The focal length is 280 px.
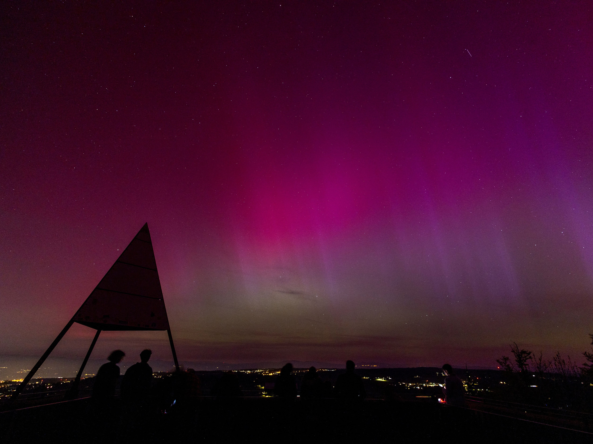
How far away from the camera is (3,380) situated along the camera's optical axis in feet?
115

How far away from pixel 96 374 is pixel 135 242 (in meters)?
2.75

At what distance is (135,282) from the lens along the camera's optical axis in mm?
6354

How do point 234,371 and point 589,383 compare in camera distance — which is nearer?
point 234,371

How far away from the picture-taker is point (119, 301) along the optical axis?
5935 mm

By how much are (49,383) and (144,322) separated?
8050 mm

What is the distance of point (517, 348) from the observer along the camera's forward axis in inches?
1902

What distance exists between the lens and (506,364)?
49.0 metres

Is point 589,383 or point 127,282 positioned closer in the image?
point 127,282

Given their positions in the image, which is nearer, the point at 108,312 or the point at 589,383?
the point at 108,312

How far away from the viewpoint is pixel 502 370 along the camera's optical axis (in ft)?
160

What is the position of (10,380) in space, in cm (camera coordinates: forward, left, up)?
(2406, 2339, -1301)

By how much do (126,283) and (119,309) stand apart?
565 millimetres

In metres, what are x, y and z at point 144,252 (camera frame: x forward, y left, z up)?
(6.79, 3.57, -0.73)

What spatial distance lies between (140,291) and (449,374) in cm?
738

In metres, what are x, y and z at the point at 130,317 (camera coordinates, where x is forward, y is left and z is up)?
(6.03, 3.47, -2.00)

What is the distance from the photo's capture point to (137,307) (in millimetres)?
6191

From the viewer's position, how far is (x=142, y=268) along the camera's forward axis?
6.62 m

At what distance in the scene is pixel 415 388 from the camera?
8279 millimetres

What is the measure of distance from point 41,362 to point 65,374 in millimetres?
77385

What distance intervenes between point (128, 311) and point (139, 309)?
0.22 m
